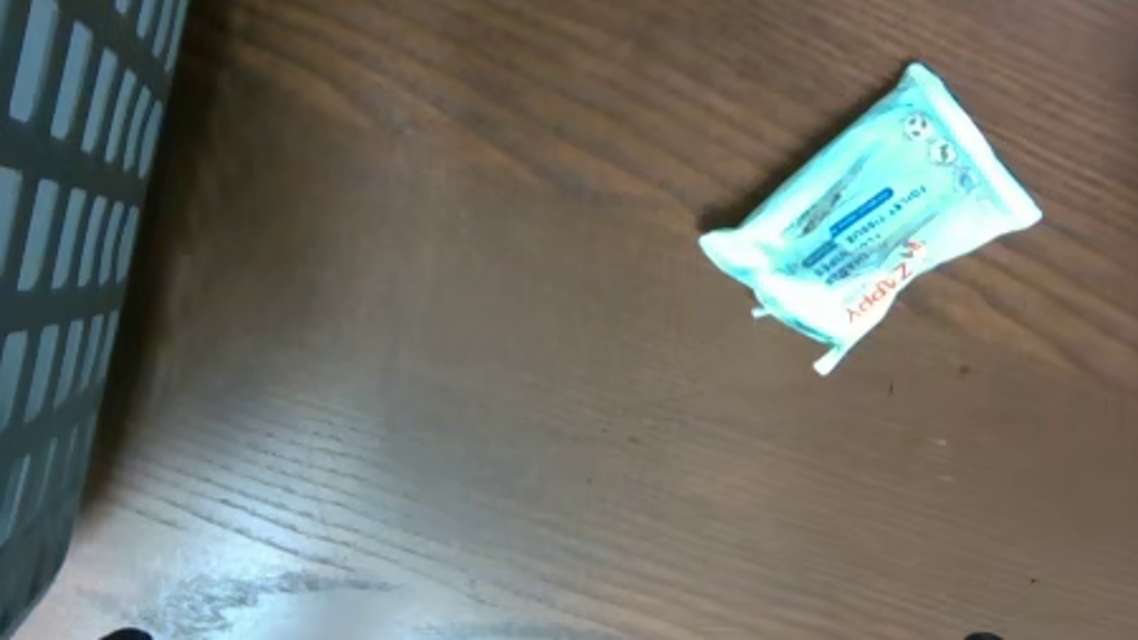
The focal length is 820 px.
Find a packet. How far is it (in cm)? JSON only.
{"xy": [904, 196], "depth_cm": 33.8}
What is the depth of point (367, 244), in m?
0.336
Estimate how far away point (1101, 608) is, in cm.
41.4
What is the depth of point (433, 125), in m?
0.334
